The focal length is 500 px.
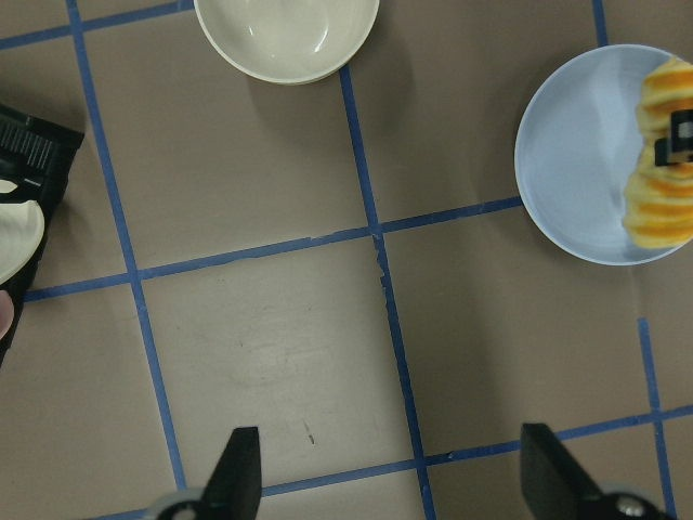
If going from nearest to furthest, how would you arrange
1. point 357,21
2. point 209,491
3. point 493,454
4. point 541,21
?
point 209,491
point 357,21
point 541,21
point 493,454

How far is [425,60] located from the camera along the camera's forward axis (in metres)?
0.472

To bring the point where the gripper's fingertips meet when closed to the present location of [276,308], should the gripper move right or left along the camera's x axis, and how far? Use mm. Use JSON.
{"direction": "left", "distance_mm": 84}

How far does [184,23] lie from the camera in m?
0.469

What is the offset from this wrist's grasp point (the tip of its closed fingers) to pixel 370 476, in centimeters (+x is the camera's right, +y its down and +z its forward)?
(0.9, 15.8, 34.5)

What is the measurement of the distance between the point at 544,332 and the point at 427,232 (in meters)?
0.152

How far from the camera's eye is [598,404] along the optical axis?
50.0 centimetres

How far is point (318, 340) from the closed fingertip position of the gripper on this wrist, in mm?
337

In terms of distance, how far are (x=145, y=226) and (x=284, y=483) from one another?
28.9 cm

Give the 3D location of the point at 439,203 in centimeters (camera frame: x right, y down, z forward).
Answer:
(8.6, -5.7, 48.3)

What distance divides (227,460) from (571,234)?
1.415ft

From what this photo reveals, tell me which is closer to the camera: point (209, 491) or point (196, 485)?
point (209, 491)

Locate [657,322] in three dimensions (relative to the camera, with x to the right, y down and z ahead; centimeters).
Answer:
(30.4, 5.9, 49.3)

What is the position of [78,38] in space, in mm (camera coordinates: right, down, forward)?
(-255, -210, 471)

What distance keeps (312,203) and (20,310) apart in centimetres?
30.1

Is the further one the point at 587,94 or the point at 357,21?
the point at 587,94

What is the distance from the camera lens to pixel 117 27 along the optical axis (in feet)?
1.541

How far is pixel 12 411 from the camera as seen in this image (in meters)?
0.500

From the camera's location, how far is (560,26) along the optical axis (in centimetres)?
47.1

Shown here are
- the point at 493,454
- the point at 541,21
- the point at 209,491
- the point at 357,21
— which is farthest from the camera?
the point at 493,454

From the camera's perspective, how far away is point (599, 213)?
479mm

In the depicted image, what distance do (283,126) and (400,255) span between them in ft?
0.545

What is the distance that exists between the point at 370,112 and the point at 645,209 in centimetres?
25.5

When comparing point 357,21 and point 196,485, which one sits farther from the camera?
point 196,485

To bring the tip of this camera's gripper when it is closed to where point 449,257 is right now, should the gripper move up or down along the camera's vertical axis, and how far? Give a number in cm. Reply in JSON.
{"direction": "up", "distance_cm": 6.2}

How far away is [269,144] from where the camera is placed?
1.570 ft

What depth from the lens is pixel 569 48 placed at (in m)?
0.472
